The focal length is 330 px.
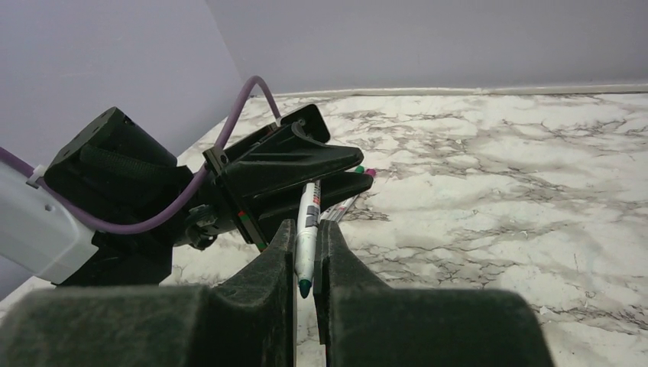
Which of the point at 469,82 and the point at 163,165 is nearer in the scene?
the point at 163,165

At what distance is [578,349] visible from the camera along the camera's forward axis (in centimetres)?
26.5

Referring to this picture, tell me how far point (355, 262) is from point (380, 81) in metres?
0.698

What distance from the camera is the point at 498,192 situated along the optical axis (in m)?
0.411

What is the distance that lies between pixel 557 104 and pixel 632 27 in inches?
5.16

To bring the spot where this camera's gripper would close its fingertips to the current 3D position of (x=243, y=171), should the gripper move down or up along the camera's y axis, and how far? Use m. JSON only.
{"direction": "up", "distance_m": 0.027}

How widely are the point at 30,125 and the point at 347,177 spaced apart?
0.658 meters

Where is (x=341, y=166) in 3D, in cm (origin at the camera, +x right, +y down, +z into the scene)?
(0.8, -1.1, 18.2)

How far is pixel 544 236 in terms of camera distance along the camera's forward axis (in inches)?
13.69

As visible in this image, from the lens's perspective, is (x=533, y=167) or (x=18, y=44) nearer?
(x=533, y=167)

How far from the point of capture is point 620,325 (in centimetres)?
26.9

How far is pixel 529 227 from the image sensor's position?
1.185ft

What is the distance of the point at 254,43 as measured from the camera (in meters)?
0.836

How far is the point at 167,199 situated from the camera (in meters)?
0.238

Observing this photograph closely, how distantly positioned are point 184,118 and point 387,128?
50.8 cm

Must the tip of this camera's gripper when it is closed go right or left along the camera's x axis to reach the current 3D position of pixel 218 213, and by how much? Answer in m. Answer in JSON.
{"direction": "left", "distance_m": 0.071}

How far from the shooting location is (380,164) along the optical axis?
520 mm

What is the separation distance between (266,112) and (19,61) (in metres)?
0.451

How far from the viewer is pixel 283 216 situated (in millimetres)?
205

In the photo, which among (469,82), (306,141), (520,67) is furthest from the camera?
(469,82)

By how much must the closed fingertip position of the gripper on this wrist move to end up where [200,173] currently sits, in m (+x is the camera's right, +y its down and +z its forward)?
(-0.079, -0.027, 0.077)

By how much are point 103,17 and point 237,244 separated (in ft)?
1.770

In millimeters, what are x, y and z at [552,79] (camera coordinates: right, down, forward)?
(387, -182, 562)

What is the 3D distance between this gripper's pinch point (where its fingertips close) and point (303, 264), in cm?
4.0

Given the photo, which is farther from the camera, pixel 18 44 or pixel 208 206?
pixel 18 44

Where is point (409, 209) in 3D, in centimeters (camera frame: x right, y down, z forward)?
(10.9, 3.1, 43.2)

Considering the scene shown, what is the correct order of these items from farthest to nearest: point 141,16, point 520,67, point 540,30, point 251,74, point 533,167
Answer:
point 251,74, point 141,16, point 520,67, point 540,30, point 533,167
